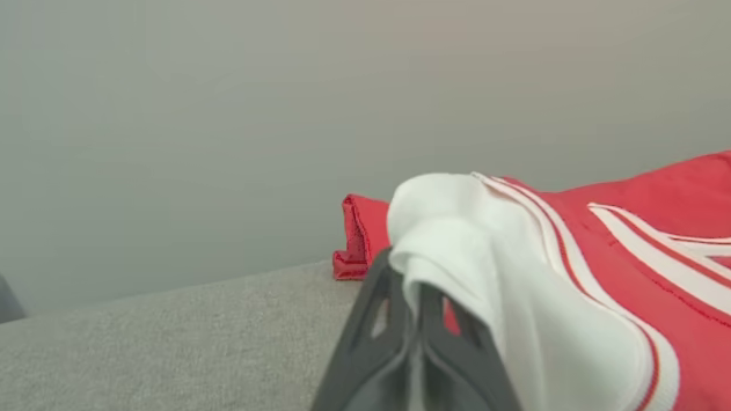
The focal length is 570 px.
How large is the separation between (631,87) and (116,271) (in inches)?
21.19

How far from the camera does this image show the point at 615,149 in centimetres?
56.9

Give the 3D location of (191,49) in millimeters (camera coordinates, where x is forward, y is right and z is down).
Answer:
(464, -138, -126)

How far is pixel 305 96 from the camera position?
49.7 cm

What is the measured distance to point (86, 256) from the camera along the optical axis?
22.08 inches

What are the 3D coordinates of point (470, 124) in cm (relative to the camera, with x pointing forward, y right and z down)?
(53.2, 10.1, -7.7)

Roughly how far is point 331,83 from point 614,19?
0.26 m

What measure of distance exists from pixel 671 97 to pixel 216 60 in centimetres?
43.1

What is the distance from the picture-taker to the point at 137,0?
1.444ft

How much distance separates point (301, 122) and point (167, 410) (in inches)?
12.07

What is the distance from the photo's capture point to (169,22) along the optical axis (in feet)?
1.48

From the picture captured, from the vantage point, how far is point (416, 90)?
50.7 cm

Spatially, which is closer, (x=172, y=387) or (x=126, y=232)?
(x=172, y=387)

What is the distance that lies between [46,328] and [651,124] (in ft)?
1.79

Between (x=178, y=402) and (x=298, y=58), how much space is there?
1.007 ft

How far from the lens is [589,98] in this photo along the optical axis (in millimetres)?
533

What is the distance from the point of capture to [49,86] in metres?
0.47

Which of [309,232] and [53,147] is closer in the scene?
[53,147]

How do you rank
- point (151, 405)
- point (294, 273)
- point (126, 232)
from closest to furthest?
point (151, 405) → point (294, 273) → point (126, 232)

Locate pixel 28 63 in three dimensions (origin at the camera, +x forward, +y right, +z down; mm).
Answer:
(455, -264, -112)

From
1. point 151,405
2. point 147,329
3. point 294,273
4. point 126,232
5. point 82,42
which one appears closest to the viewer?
point 151,405

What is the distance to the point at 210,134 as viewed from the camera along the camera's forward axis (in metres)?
0.51
